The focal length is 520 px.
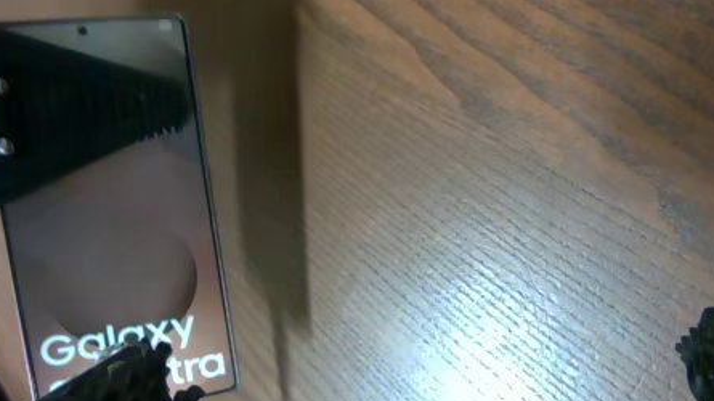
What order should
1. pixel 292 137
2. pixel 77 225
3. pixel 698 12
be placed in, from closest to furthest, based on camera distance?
pixel 698 12, pixel 77 225, pixel 292 137

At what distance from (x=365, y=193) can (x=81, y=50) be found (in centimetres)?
12.1

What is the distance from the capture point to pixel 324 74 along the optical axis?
0.776 ft

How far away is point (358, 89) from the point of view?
0.742ft

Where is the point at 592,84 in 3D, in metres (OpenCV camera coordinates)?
(0.081, -0.040, 0.169)

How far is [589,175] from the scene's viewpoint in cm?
17.2

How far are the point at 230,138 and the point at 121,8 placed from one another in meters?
0.125

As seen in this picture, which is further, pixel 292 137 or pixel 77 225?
pixel 292 137

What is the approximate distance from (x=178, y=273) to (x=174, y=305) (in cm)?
1.3

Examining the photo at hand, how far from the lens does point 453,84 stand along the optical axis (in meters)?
0.200

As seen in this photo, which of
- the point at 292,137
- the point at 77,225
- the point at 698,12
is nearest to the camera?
the point at 698,12

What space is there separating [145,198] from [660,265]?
193mm

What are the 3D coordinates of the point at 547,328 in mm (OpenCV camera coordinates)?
(69, 46, 184)

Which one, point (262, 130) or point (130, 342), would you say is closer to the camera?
point (130, 342)

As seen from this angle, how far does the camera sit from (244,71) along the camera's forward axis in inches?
10.50

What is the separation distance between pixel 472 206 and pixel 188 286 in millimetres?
121

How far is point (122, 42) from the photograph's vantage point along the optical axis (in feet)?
0.680

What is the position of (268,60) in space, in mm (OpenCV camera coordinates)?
(-42, -68, 257)

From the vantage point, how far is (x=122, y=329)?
0.220m

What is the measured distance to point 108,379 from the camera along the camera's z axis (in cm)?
8.6

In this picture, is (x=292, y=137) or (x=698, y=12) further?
(x=292, y=137)

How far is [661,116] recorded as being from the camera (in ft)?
0.516

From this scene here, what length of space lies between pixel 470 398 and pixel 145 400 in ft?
0.466
